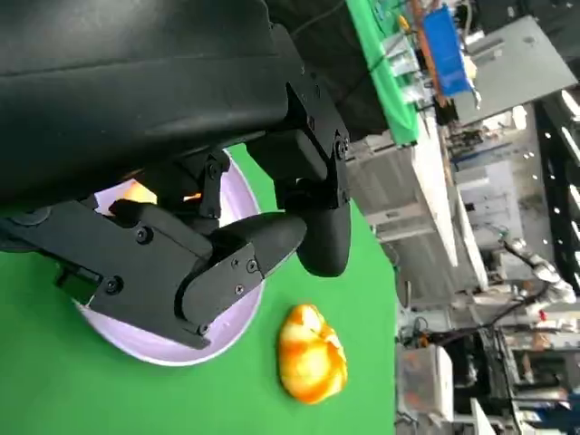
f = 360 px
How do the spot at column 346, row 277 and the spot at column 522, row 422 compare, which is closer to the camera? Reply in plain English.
The spot at column 346, row 277, by the look of it.
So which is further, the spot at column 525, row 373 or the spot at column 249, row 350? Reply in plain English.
The spot at column 525, row 373 sits farther back.
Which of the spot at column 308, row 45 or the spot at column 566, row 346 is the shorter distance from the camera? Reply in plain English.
The spot at column 308, row 45 is in front.
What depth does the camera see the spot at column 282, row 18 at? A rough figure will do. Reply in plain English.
84 centimetres from the camera.
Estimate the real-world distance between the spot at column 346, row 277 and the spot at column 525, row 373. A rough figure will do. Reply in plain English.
I get 268 centimetres.
